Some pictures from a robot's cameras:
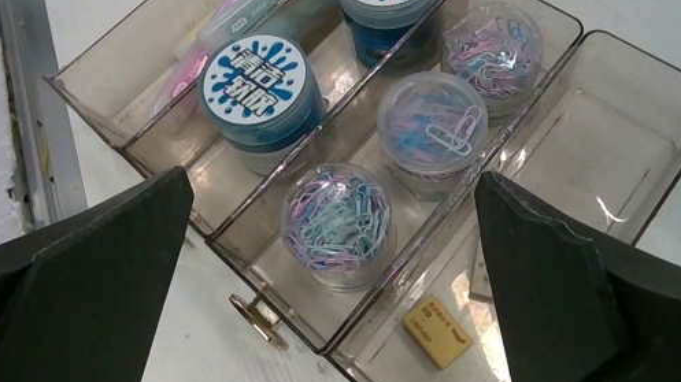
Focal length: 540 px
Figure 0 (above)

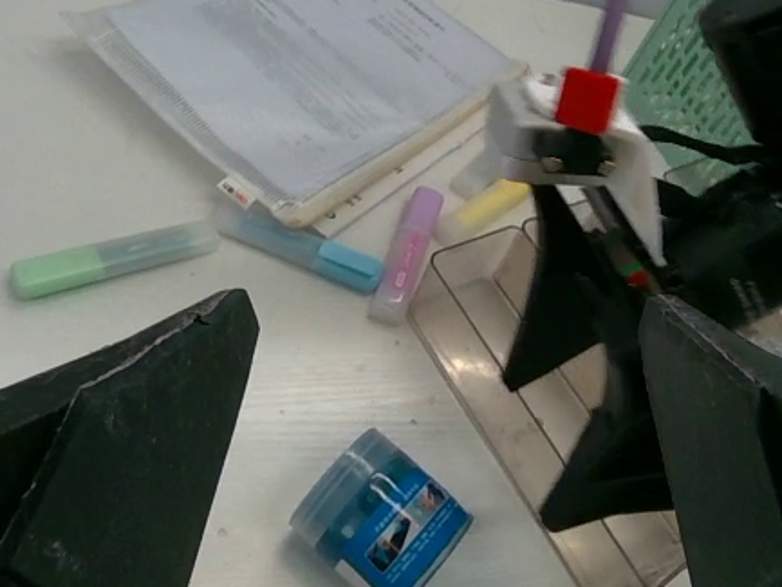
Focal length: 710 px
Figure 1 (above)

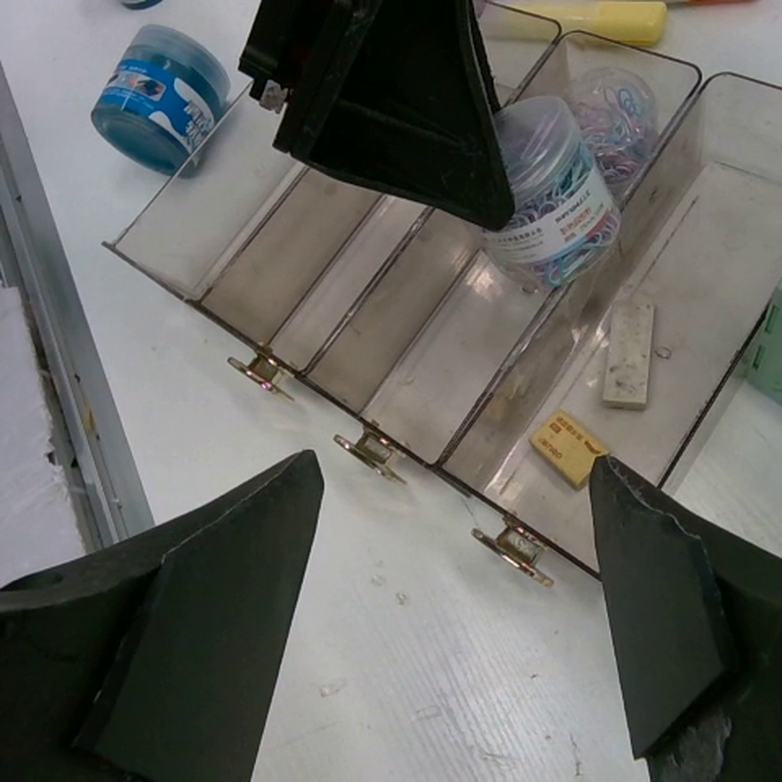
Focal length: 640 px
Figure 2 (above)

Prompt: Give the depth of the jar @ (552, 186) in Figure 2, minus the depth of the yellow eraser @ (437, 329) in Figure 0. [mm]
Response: -46

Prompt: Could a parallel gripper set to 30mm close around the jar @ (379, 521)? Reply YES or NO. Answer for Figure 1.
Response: NO

